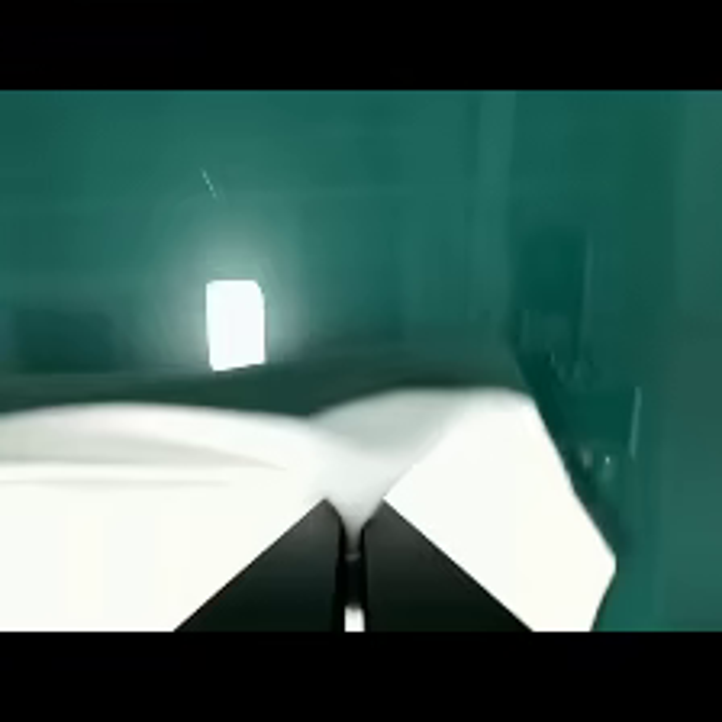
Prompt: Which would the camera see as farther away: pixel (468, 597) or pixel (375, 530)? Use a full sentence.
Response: Of the pair pixel (468, 597) and pixel (375, 530), the one farther out is pixel (375, 530).

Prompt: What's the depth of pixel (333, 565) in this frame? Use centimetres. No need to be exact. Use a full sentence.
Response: From where the picture was taken, pixel (333, 565) is about 13 centimetres away.

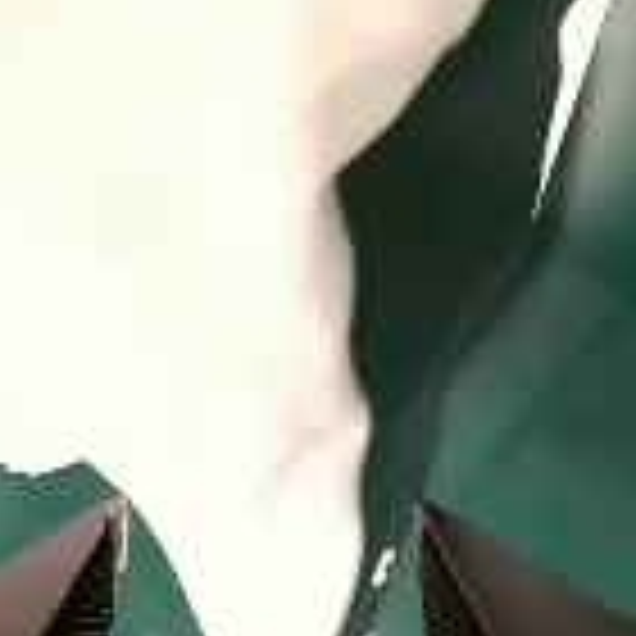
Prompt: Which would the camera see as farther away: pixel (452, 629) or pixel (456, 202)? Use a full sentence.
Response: Of the pair pixel (452, 629) and pixel (456, 202), the one farther out is pixel (456, 202).

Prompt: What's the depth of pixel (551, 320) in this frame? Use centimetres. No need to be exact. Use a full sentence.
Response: From where the picture was taken, pixel (551, 320) is about 20 centimetres away.

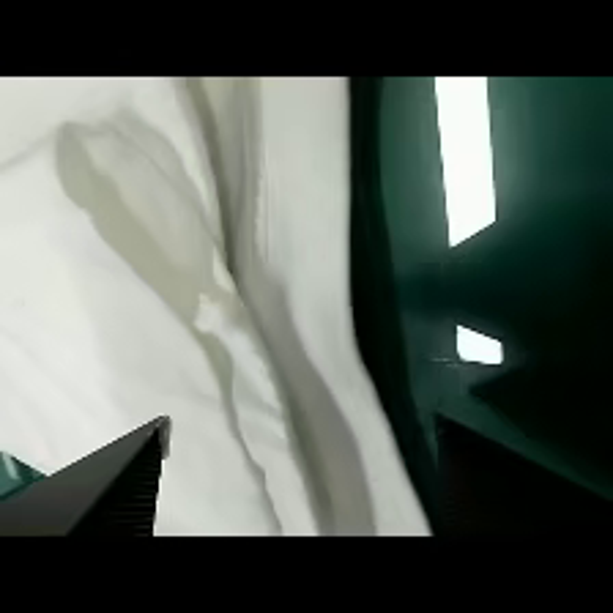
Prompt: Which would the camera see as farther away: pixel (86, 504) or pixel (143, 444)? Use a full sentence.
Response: Of the pair pixel (86, 504) and pixel (143, 444), the one farther out is pixel (143, 444).

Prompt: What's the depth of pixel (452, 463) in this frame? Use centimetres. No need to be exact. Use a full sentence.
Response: From where the picture was taken, pixel (452, 463) is about 16 centimetres away.

